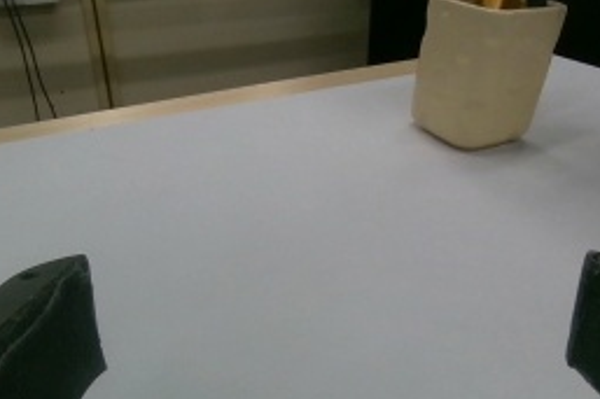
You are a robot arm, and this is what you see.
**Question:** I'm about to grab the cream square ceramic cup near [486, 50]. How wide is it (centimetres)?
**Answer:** 9.7 centimetres

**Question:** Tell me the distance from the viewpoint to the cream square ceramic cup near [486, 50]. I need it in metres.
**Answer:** 0.365 metres

